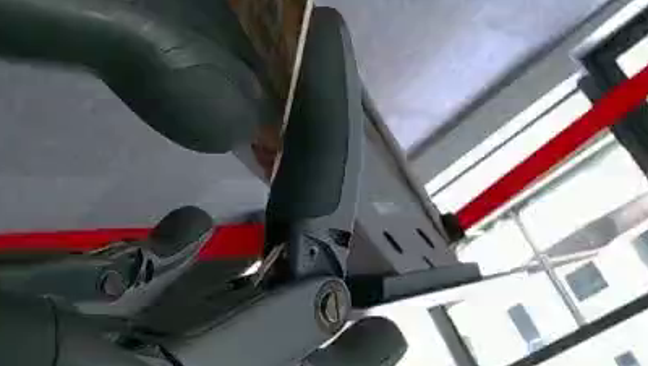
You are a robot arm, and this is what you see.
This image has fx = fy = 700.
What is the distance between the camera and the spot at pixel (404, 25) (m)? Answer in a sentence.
That's 2.59 m.

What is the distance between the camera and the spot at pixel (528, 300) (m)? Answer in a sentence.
That's 3.92 m.

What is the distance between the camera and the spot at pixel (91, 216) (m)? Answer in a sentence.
That's 2.77 m.

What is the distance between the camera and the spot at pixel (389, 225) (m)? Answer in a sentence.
That's 1.22 m.

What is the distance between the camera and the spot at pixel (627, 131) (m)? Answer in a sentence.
That's 3.41 m.

